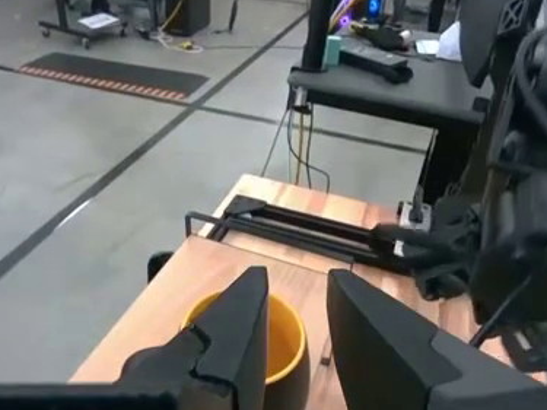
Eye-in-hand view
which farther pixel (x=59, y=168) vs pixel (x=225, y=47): pixel (x=225, y=47)
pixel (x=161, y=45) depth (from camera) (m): 3.94
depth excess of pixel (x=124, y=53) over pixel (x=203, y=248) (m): 3.19
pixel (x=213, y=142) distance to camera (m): 2.68
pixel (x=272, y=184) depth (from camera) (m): 0.93
